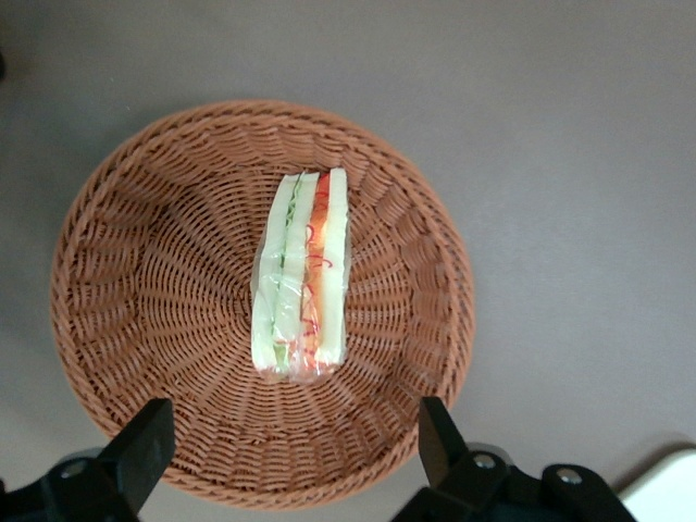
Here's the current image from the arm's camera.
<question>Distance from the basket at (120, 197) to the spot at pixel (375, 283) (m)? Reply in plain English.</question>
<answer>Straight-line distance, the spot at pixel (375, 283) to the basket at (120, 197): 0.191 meters.</answer>
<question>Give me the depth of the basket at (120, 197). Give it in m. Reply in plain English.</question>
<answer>The basket at (120, 197) is at a depth of 0.288 meters.</answer>
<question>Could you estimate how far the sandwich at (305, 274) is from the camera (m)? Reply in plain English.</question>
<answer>The image puts the sandwich at (305, 274) at a depth of 0.238 meters.</answer>
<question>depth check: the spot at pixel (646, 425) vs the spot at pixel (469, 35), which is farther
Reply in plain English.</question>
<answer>Looking at the spot at pixel (646, 425) and the spot at pixel (469, 35), the one further back is the spot at pixel (646, 425).</answer>
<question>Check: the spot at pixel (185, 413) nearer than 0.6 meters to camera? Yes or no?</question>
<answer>yes</answer>
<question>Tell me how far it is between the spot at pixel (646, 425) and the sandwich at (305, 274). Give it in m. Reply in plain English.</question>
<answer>The distance from the spot at pixel (646, 425) to the sandwich at (305, 274) is 0.327 meters.</answer>
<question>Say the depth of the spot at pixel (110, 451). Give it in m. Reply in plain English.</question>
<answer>The camera is separated from the spot at pixel (110, 451) by 0.105 meters.</answer>
